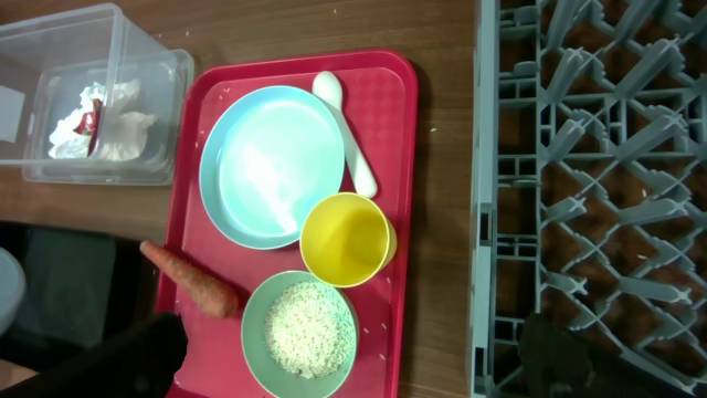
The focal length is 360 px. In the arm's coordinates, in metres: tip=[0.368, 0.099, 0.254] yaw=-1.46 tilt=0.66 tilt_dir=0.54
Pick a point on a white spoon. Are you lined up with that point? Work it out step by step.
White spoon: pixel (327, 86)
Spot straight below the gripper: (434, 277)
Gap right in the image ≈ -0.108 m
Gap up in the image ≈ 0.202 m
Image right, in the arm's axes = (cos(yaw), sin(yaw)) = (cos(-1.46), sin(-1.46)) = (0.111, -0.994)
Image up, in the arm's axes = (-sin(yaw), cos(yaw)) = (0.994, 0.111)
Move = gap right × image right + gap up × image up = -0.108 × (0.111, -0.994) + 0.202 × (0.994, 0.111) = (0.189, 0.130) m
Goal = tip + move = (0.368, 0.099) + (0.189, 0.130) = (0.557, 0.229) m
Length of the move = √(0.189² + 0.130²) = 0.229 m
Lined up (within 0.02 m)? 0.229 ≥ 0.02, so no
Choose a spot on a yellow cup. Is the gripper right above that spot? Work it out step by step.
Yellow cup: pixel (347, 239)
Spot straight below the gripper: (434, 277)
Gap right in the image ≈ -0.084 m
Gap up in the image ≈ 0.035 m
Image right, in the arm's axes = (cos(yaw), sin(yaw)) = (cos(-1.46), sin(-1.46)) = (0.111, -0.994)
Image up, in the arm's axes = (-sin(yaw), cos(yaw)) = (0.994, 0.111)
Move = gap right × image right + gap up × image up = -0.084 × (0.111, -0.994) + 0.035 × (0.994, 0.111) = (0.025, 0.087) m
Goal = tip + move = (0.368, 0.099) + (0.025, 0.087) = (0.393, 0.186) m
Length of the move = √(0.025² + 0.087²) = 0.091 m
Lined up (within 0.02 m)? 0.091 ≥ 0.02, so no
